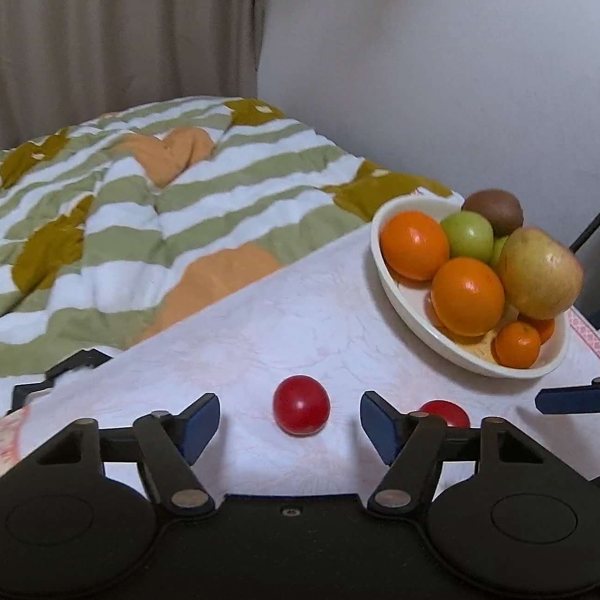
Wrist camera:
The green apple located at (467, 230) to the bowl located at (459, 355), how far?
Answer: Approx. 124 mm.
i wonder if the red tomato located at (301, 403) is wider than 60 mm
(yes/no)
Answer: No.
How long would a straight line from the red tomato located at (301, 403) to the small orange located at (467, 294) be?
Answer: Approx. 131 mm.
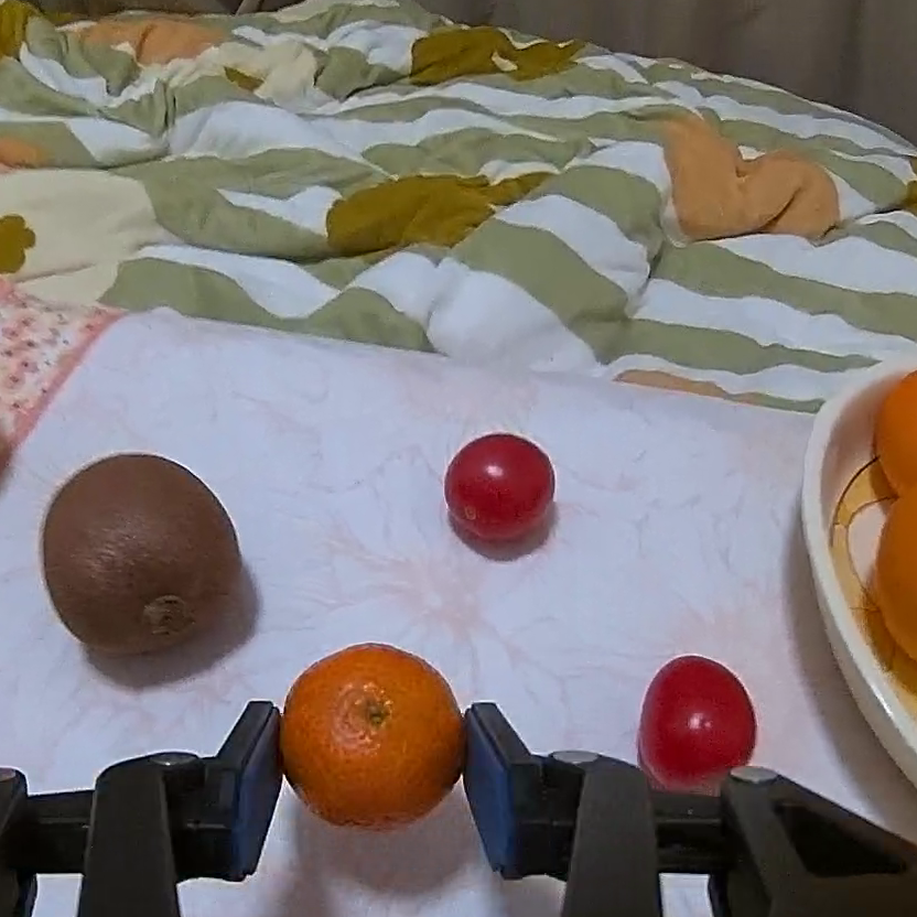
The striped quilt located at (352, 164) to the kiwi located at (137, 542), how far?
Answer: Approx. 642 mm.
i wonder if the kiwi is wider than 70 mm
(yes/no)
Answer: No.
